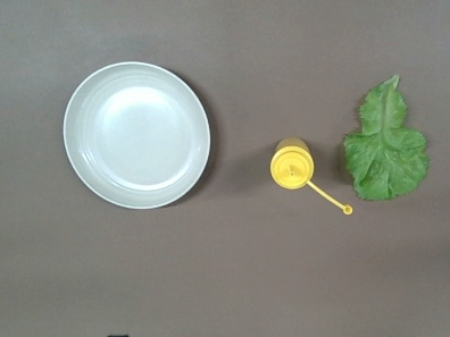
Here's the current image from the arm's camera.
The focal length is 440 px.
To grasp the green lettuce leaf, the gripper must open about 9.7 cm.
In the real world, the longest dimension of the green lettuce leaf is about 13.8 cm.
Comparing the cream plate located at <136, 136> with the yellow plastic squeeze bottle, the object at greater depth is the cream plate.
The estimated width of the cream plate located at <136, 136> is 19.7 cm.
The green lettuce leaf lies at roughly 60.8 cm from the camera.
